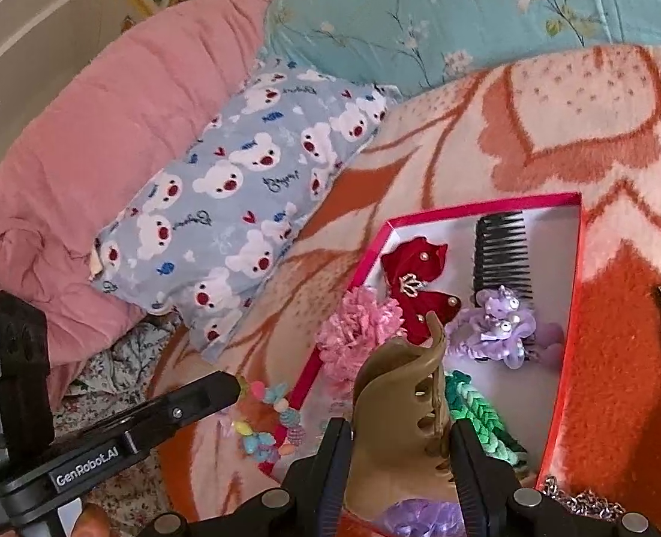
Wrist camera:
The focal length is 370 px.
the surface at 198,225 camera distance (mm) ... 517
the surface at 119,519 camera distance (mm) ... 507
the surface at 268,413 camera distance (mm) ... 345
